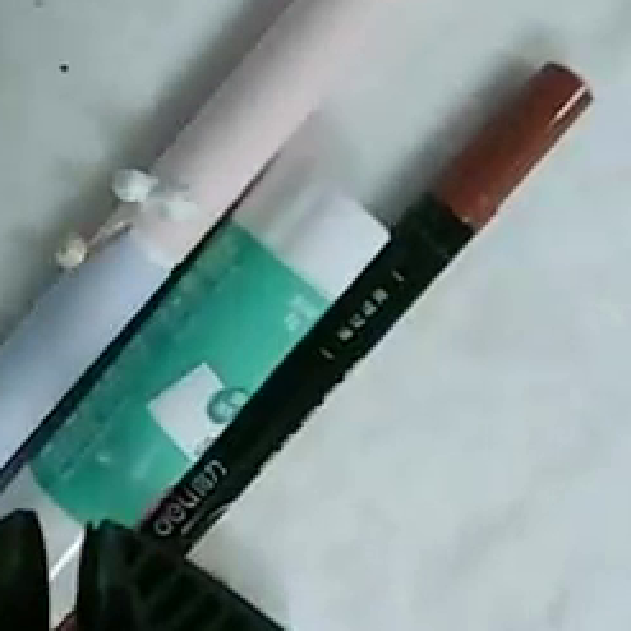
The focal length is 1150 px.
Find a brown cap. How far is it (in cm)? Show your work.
Position in the image: (519, 134)
Opposite edges: (453, 210), (572, 73)
Apparent size = √((572 − 453)² + (210 − 73)²) = 181 px
Real size ≈ 2.4 cm
Depth = focal length × real size / apparent size = 1150 × 2.4 / 181 = 15.2 cm
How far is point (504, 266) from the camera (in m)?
0.177
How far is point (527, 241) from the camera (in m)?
0.176
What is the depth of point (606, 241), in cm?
17.7
